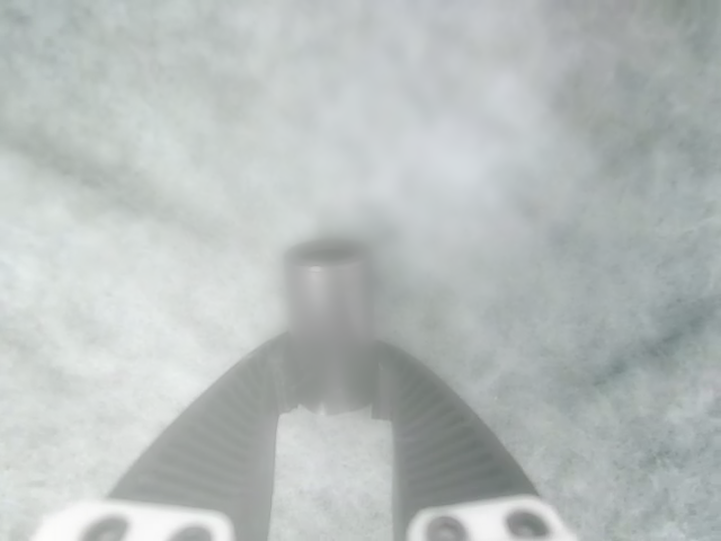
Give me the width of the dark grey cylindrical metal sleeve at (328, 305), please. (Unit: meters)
About 0.018 m
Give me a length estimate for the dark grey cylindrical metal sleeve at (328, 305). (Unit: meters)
About 0.039 m
